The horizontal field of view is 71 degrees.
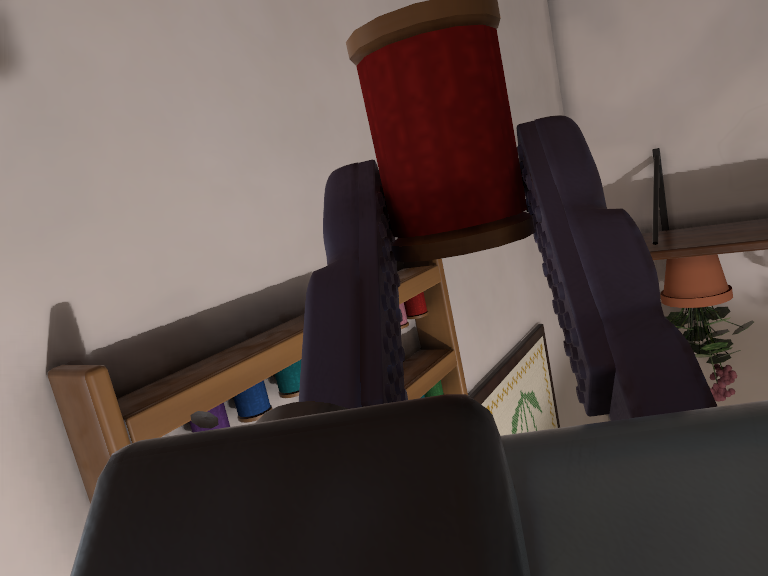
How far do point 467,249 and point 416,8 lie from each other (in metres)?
0.040

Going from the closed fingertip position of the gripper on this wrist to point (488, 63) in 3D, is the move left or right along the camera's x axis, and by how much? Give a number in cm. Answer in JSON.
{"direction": "right", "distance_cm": 1.7}

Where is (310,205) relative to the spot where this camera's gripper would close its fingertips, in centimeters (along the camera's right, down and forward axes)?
(-7.6, -6.3, 44.0)

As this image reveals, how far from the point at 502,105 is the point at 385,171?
24mm

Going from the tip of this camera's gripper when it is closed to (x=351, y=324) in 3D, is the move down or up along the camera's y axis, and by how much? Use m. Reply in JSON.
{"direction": "down", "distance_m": 0.028}

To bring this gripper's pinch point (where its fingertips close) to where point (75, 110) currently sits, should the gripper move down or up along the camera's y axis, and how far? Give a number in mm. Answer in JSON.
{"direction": "up", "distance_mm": 98}

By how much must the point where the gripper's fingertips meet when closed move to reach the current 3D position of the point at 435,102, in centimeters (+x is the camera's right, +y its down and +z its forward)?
(0.8, -0.9, -2.5)

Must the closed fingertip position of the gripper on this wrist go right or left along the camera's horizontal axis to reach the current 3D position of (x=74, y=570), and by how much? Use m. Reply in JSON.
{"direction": "left", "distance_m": 0.022}

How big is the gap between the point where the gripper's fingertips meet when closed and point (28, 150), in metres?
0.324

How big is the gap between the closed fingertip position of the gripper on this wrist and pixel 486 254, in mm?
819

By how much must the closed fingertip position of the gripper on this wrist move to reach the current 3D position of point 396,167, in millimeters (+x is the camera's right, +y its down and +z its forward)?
(1, 0, -19)

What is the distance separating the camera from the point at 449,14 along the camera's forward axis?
0.290 ft

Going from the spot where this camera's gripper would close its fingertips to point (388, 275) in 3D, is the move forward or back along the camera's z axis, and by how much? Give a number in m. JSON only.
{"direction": "back", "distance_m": 0.018}

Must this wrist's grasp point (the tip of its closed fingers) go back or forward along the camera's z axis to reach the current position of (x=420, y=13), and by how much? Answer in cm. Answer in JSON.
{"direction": "back", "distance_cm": 2.9}

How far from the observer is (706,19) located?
1.182 metres

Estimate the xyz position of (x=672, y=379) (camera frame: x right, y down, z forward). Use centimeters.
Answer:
(3.6, 1.2, 6.8)

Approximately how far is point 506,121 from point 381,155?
24 millimetres

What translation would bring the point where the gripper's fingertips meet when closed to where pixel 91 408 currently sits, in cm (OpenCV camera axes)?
(-17.2, 9.3, 19.9)

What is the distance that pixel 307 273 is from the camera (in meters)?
0.545

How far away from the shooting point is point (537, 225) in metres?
0.096
